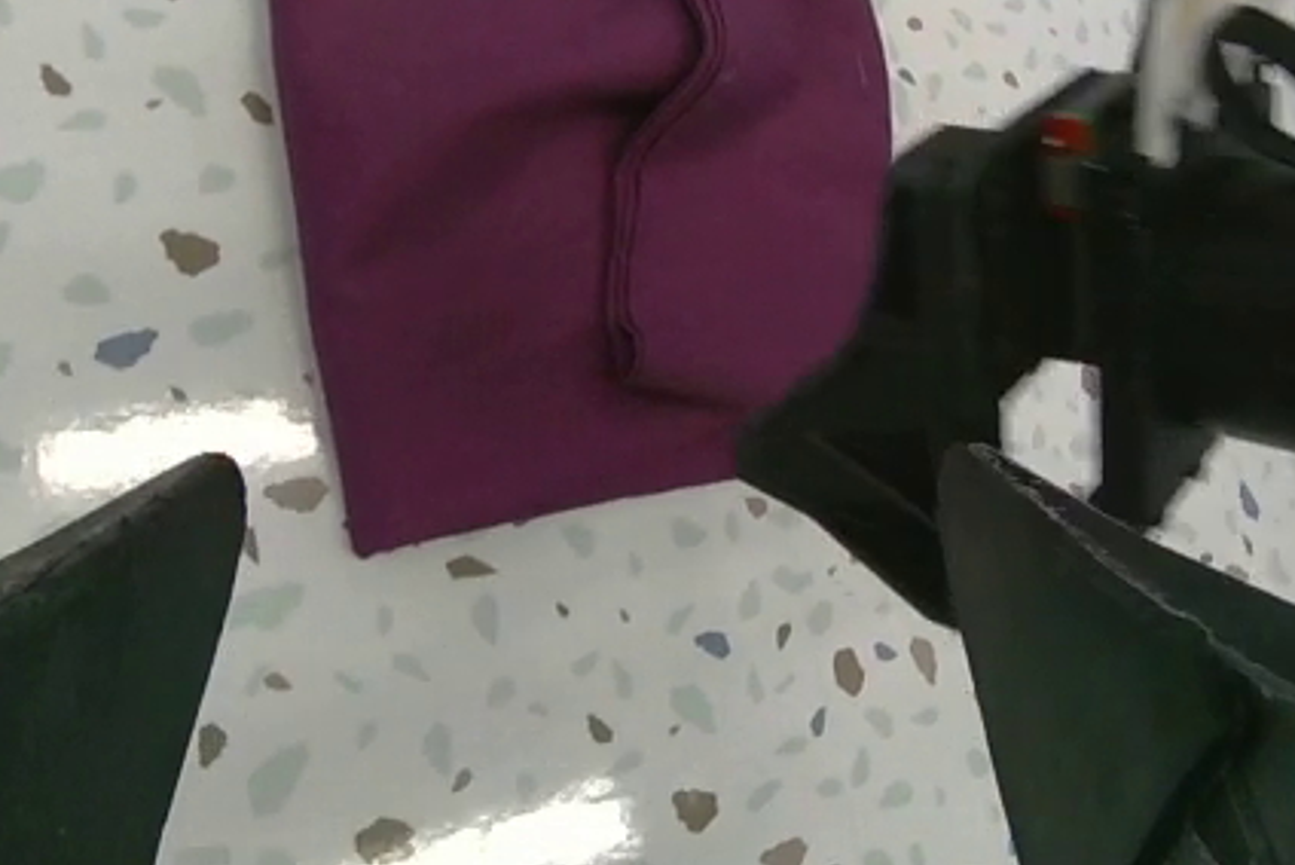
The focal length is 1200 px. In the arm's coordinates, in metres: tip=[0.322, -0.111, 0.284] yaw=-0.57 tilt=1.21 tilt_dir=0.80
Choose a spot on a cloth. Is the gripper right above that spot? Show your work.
Cloth: pixel (587, 87)
Spot straight below the gripper: (223, 575)
Offset right in the picture ≈ 0.102 m
Offset up in the picture ≈ 0.174 m
Picture right, in the arm's axes = (cos(yaw), sin(yaw)) = (cos(-0.57), sin(-0.57)) = (0.842, -0.540)
Picture up, in the arm's axes = (-sin(yaw), cos(yaw)) = (0.540, 0.842)
Move = offset right × picture right + offset up × picture up = 0.102 × (0.842, -0.540) + 0.174 × (0.540, 0.842) = (0.180, 0.091) m
Goal = tip + move = (0.322, -0.111) + (0.180, 0.091) = (0.502, -0.020) m
Distance to move = √(0.180² + 0.091²) = 0.202 m
Lined up (within 0.02 m)? 0.202 ≥ 0.02, so no
